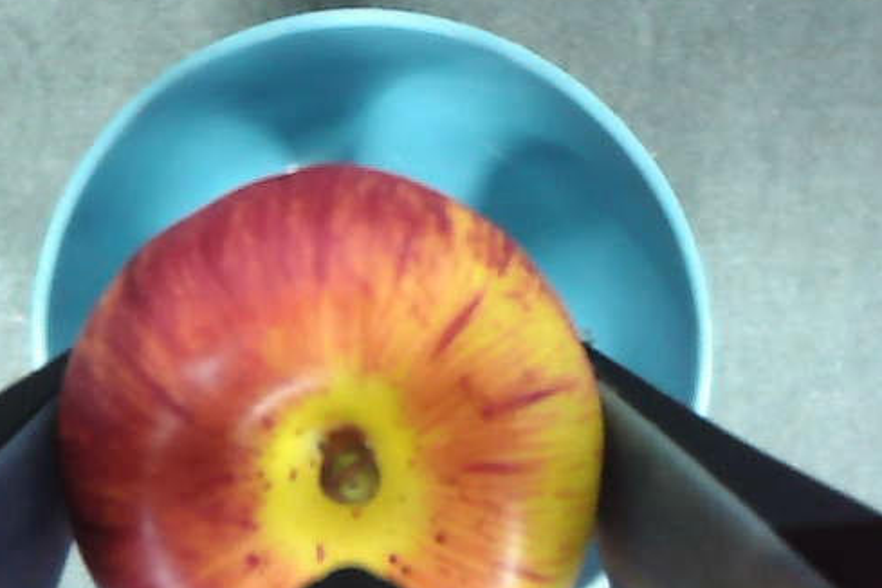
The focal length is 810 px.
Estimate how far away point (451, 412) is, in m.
0.089
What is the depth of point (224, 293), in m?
0.091
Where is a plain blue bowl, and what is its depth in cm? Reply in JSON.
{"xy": [430, 100], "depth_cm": 17.3}
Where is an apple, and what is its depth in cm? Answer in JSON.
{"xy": [330, 376], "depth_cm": 8.9}
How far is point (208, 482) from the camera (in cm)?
8.8
